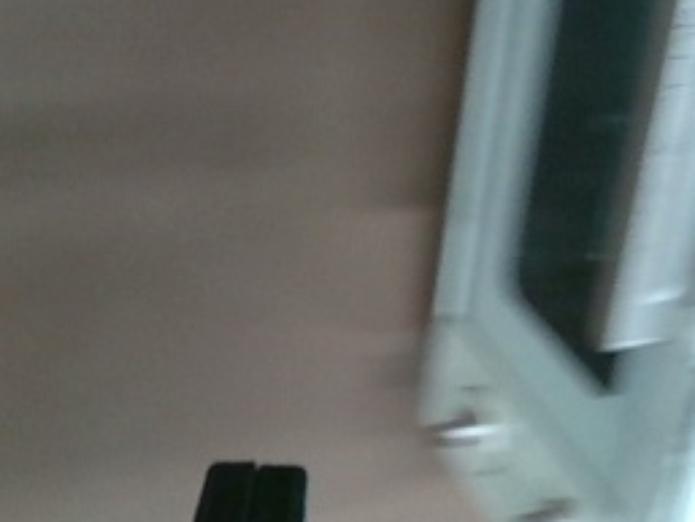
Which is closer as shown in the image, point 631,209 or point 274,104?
point 631,209

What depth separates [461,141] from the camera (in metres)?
0.459

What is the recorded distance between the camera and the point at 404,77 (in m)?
0.456

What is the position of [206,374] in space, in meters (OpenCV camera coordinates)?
(-0.066, 0.052, 0.496)

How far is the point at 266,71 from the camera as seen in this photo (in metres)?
0.432

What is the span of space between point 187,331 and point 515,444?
0.155m

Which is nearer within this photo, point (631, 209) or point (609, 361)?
point (631, 209)

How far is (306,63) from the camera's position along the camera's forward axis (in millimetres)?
437

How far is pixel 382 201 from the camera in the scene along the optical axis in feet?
1.584

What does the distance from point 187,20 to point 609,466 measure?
0.758ft

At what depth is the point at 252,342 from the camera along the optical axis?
19.54 inches

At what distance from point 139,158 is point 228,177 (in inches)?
1.58

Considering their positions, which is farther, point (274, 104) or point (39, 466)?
point (39, 466)

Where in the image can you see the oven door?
(607, 79)

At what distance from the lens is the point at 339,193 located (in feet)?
1.552

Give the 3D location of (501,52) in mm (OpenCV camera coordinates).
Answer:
(64, -86, 425)

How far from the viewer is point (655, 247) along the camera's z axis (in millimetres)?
296

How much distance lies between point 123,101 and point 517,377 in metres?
0.195
